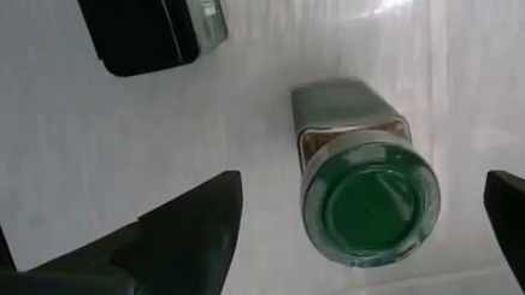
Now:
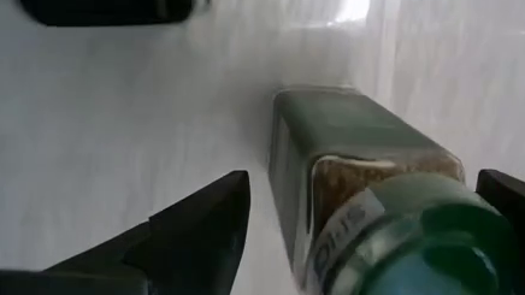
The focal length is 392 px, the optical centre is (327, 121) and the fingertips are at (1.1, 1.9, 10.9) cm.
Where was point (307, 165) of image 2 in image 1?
[297, 137]
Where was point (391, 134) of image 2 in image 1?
[357, 108]
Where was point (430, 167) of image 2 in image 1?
[377, 127]
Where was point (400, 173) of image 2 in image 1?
[349, 132]
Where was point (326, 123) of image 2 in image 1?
[312, 107]
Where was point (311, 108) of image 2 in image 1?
[304, 98]
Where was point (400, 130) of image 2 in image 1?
[365, 104]
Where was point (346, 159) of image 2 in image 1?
[320, 130]
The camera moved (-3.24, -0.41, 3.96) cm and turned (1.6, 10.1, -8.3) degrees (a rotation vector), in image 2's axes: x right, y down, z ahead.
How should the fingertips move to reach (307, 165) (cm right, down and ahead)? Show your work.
Same point in image 1: (297, 137)
Lens distortion: small
With the camera's turn undone = (297, 137) rotated by (-1.6, -10.1, 8.3) degrees = (223, 139)
Shift in x = 223 - 307 = -84 px
Pixels from centre = 223 - 327 = -104 px
Depth = (focal length * move right - pixels from centre * move ahead) / shift = (392 * (-3.24) - (-104) * 3.96) / (-84) = (-1270.08 - (-411.84)) / (-84) = -858.24 / (-84) = 10.2 cm
Right of the camera = (x - centre x) * depth / focal length = (307 - 327) * 10.2 / 392 = -0.5 cm
Down from the camera = (y - centre y) * depth / focal length = (165 - 121) * 10.2 / 392 = 1.1 cm
Offset = (right, down, depth) - fingertips = (-0.5, 1.1, 10.2) - (1.1, 1.9, 10.9) = (-1.6, -0.8, -0.7) cm
Between the fingers? yes
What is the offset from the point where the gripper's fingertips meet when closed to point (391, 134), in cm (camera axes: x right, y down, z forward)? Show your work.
Same point in image 1: (357, 108)
Lens distortion: small
With the camera's turn undone = (357, 108) rotated by (-1.6, -10.1, 8.3) degrees = (289, 118)
Shift in x = 289 - 391 = -102 px
Pixels from centre = 289 - 327 = -38 px
Depth = (focal length * move right - pixels from centre * move ahead) / shift = (392 * (-3.24) - (-38) * 3.96) / (-102) = (-1270.08 - (-150.48)) / (-102) = -1119.6 / (-102) = 11.0 cm
Right of the camera = (x - centre x) * depth / focal length = (391 - 327) * 11.0 / 392 = 1.8 cm
Down from the camera = (y - centre y) * depth / focal length = (134 - 121) * 11.0 / 392 = 0.4 cm
Offset = (right, down, depth) - fingertips = (1.8, 0.4, 11.0) - (1.1, 1.9, 10.9) = (0.7, -1.5, 0.1) cm
Between the fingers? maybe
